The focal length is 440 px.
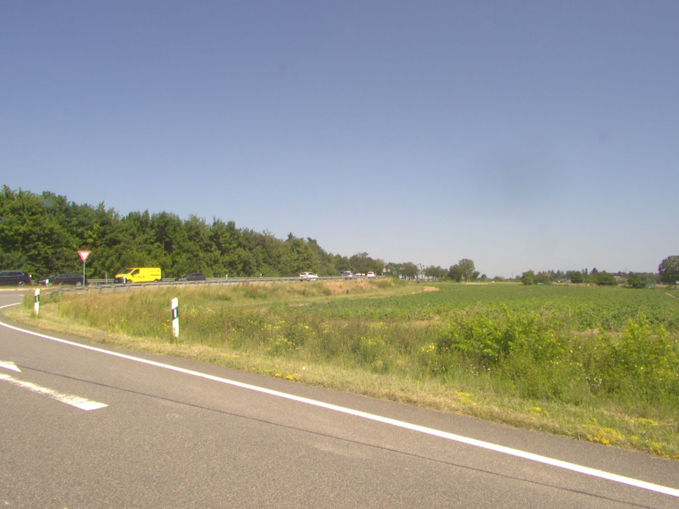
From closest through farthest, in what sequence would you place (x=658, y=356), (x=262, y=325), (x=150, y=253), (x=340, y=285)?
(x=658, y=356)
(x=262, y=325)
(x=150, y=253)
(x=340, y=285)

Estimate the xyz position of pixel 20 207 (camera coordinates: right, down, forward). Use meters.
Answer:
(-34.32, -4.89, 46.50)

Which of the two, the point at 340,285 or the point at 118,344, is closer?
the point at 118,344

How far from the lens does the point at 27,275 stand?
39517mm

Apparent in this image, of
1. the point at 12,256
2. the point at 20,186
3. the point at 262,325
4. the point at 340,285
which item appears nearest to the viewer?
the point at 262,325

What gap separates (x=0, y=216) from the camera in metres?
45.6

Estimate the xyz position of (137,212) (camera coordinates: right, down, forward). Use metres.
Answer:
(-28.81, -5.76, 62.20)

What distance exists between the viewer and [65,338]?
10463mm

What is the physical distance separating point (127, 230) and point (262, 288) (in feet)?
71.5

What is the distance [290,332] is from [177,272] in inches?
2190

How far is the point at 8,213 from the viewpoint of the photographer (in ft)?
149

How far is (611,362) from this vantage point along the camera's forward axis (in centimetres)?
775

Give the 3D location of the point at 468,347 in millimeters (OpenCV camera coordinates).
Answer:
(2628, 1840, 9141)

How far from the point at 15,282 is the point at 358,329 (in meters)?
37.0

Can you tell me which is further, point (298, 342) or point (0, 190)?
point (0, 190)

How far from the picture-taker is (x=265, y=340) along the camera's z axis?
11.3 m

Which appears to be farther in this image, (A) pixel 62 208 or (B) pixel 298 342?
(A) pixel 62 208

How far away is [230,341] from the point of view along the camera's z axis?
11309 mm

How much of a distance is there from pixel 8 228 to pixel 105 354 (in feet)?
157

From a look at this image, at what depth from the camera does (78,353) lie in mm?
8130

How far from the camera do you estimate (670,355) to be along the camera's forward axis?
7.26 metres

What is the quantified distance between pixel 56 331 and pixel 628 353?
1324cm

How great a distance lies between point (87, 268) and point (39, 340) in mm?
46975
